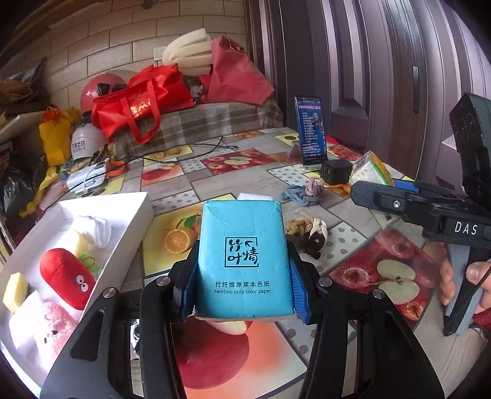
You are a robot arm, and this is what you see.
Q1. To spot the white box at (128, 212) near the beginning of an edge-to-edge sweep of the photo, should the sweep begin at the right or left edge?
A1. left

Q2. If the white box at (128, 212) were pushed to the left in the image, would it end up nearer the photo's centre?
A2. no

